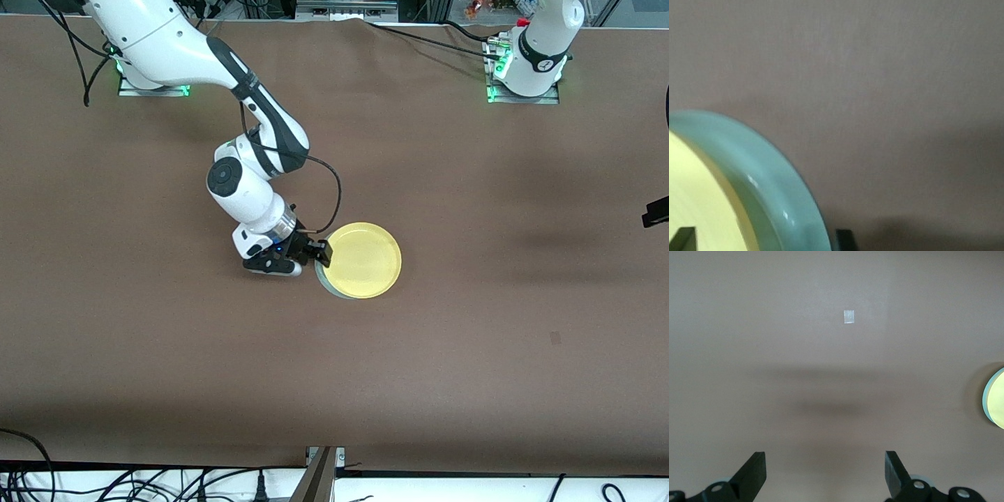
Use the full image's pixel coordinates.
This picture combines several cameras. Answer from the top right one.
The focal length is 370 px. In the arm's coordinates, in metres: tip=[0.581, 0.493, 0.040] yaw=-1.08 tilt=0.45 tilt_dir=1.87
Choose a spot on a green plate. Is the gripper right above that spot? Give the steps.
Green plate: at (781, 217)
Spot straight below the gripper: (804, 220)
Error right in the image ≈ -0.012 m
Error up in the image ≈ 0.002 m
Image right, in the arm's axes = (cos(yaw), sin(yaw)) = (cos(-1.08), sin(-1.08)) = (0.471, -0.882)
Image up, in the arm's axes = (-sin(yaw), cos(yaw)) = (0.882, 0.471)
Move = error right × image right + error up × image up = -0.012 × (0.471, -0.882) + 0.002 × (0.882, 0.471) = (-0.004, 0.012) m
New position = tip + move = (0.581, 0.493) + (-0.004, 0.012) = (0.577, 0.505) m
Distance to move = √((-0.004)² + 0.012²) = 0.013 m
Lined up (within 0.02 m)? 0.013 < 0.02, so yes
